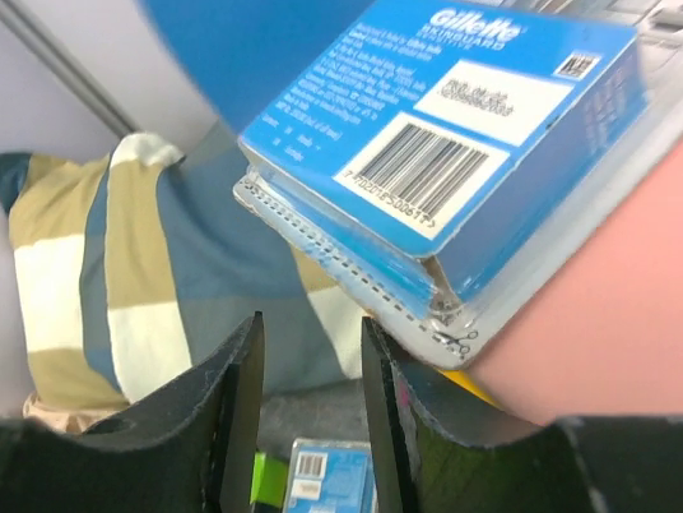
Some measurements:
How far off is the surface at (50, 21) from whoever took this picture? Reply in plain English.
Answer:
Relative to the camera, the surface at (50, 21) sits at a depth of 25.0 inches.
I need the actual distance from the surface at (143, 198) to the surface at (111, 291), not the on-screen one. Reply in plain English.
Answer:
The Euclidean distance from the surface at (143, 198) to the surface at (111, 291) measures 4.5 inches.
How far is the surface at (31, 142) located from the surface at (50, 21)? Reply in plain English.
Answer:
From the surface at (31, 142) to the surface at (50, 21) it is 6.5 inches.
please estimate depth for the surface at (301, 178)
Reply in plain English.
Answer:
In this image, the depth of the surface at (301, 178) is roughly 5.1 inches.
How far away does the surface at (31, 142) sit from the point where this was shot? Reply in plain English.
Answer:
From the viewpoint of this photo, the surface at (31, 142) is 26.9 inches away.
